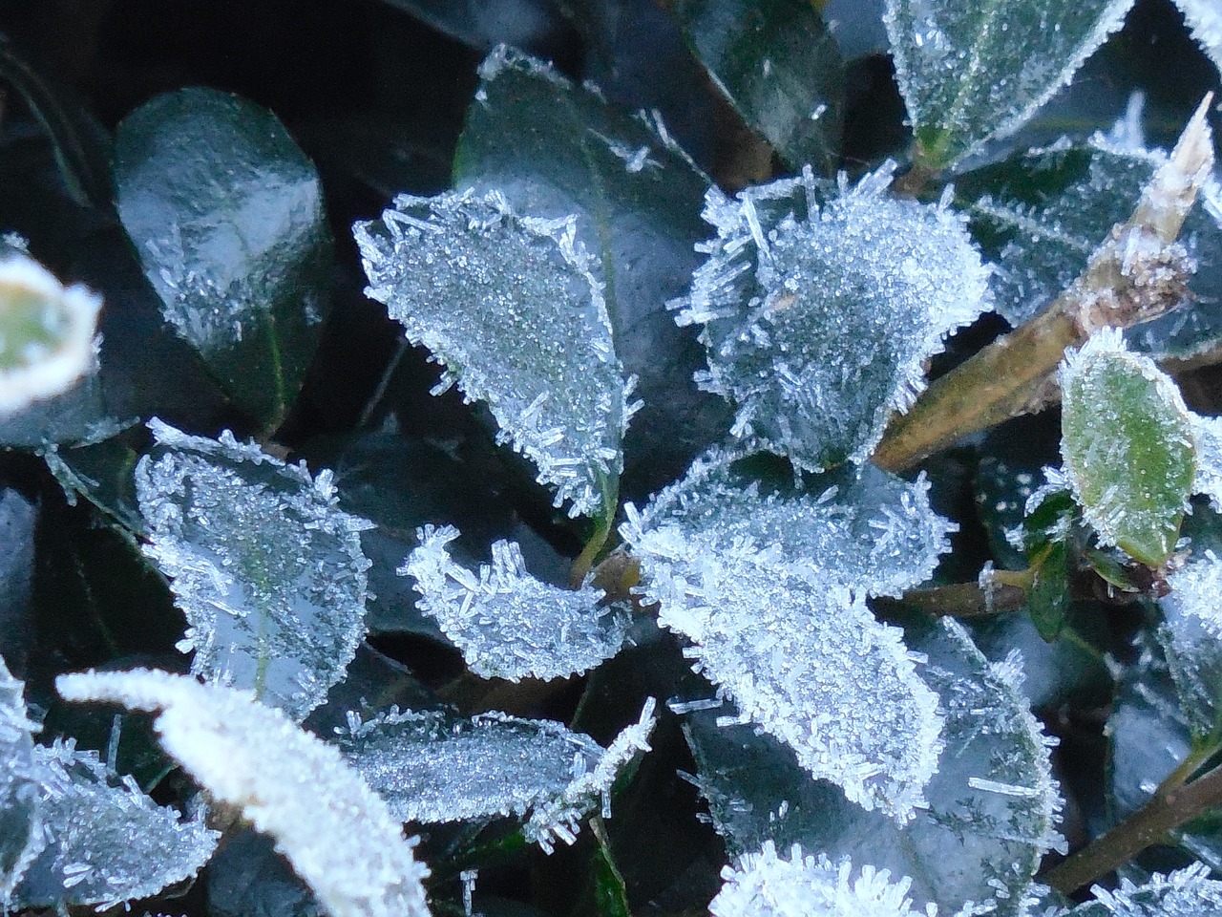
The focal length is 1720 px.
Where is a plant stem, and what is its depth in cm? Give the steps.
Position in the image: (1068, 318)
Opposite edges: (885, 468), (1211, 168)
Size in the image = √((1211 - 885)² + (468 - 168)²) = 443 px
Physical size ≈ 2.6 cm
Depth = focal length · physical size / size in the image = 1720 · 2.6 / 443 = 10.1 cm
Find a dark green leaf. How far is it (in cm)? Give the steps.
Position in the image: (227, 239)
Opposite edges: (176, 92), (286, 413)
Size in the image = √((286 - 176)² + (413 - 92)²) = 339 px
Physical size ≈ 2.2 cm
Depth = focal length · physical size / size in the image = 1720 · 2.2 / 339 = 11.2 cm
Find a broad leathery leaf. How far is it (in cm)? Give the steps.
Position in the image: (612, 225)
Opposite edges: (502, 46), (704, 445)
Size in the image = √((704 - 502)² + (445 - 46)²) = 447 px
Physical size ≈ 2.9 cm
Depth = focal length · physical size / size in the image = 1720 · 2.9 / 447 = 11.2 cm
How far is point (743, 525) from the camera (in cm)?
10.2
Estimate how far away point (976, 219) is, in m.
0.117
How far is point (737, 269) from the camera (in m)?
0.104
